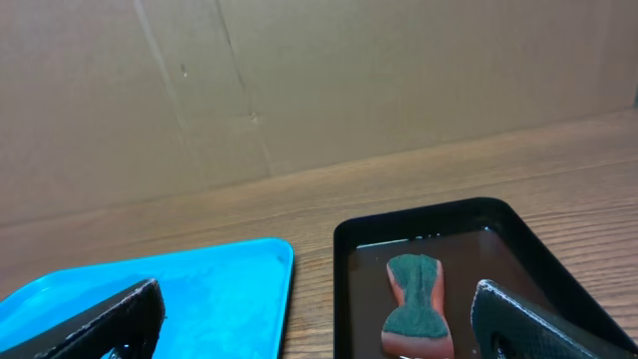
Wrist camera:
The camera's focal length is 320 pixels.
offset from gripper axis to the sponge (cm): right 7.5 and down 13.9
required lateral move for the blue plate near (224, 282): left
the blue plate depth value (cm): 38.9
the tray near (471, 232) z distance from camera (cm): 36.4
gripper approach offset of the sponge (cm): 10.4
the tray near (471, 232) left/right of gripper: right
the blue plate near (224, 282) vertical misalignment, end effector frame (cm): down 20.5
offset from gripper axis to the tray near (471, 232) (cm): right 17.3 and down 13.6
